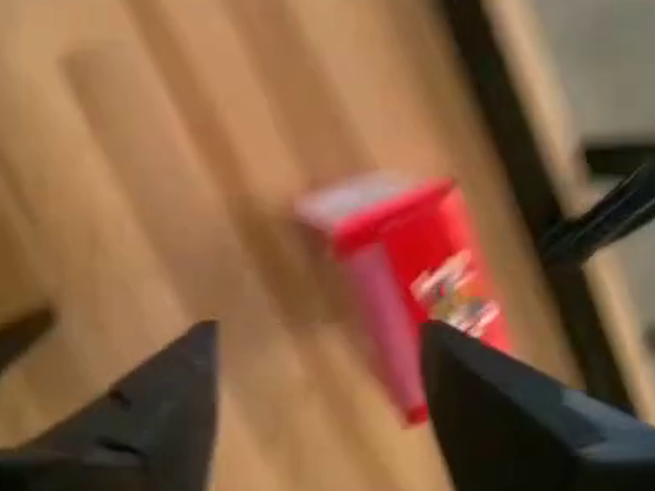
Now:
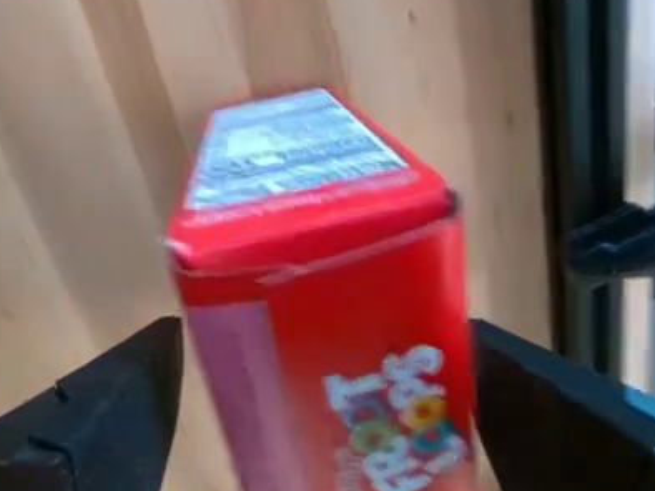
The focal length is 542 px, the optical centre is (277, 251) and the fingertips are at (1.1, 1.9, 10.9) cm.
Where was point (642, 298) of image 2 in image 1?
[607, 274]
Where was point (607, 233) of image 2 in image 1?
[566, 229]
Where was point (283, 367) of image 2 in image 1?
[395, 273]
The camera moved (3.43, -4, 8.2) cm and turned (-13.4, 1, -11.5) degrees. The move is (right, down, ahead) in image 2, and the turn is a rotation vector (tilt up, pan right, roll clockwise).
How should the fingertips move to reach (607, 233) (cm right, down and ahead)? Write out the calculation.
Match in image 1: (566, 229)
Lens distortion: small
With the camera's turn undone = (566, 229) rotated by (13.4, -1, 11.5) degrees = (572, 159)
Shift in y = 159 - 233 = -74 px
Pixels from centre = 159 - 251 = -92 px
Depth = (focal length * move down - pixels from centre * move ahead) / shift = (542 * (-4) - (-92) * 8.2) / (-74) = (-2168 - (-754.4)) / (-74) = -1413.6 / (-74) = 19.1 cm
Right of the camera = (x - centre x) * depth / focal length = (607 - 277) * 19.1 / 542 = 11.6 cm
Down from the camera = (y - centre y) * depth / focal length = (233 - 251) * 19.1 / 542 = -0.6 cm
Offset = (right, down, depth) - fingertips = (11.6, -0.6, 19.1) - (1.1, 1.9, 10.9) = (10.5, -2.5, 8.2) cm
Between the fingers? no
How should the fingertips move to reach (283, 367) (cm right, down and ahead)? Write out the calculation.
Match in image 1: (395, 273)
Lens distortion: small
With the camera's turn undone = (395, 273) rotated by (13.4, -1, 11.5) degrees = (393, 169)
Shift in y = 169 - 367 = -198 px
Pixels from centre = 169 - 251 = -82 px
Depth = (focal length * move down - pixels from centre * move ahead) / shift = (542 * (-4) - (-82) * 8.2) / (-198) = (-2168 - (-672.4)) / (-198) = -1495.6 / (-198) = 7.6 cm
Right of the camera = (x - centre x) * depth / focal length = (283 - 277) * 7.6 / 542 = 0.1 cm
Down from the camera = (y - centre y) * depth / focal length = (367 - 251) * 7.6 / 542 = 1.6 cm
Offset = (right, down, depth) - fingertips = (0.1, 1.6, 7.6) - (1.1, 1.9, 10.9) = (-1.0, -0.3, -3.3) cm
Between the fingers? maybe
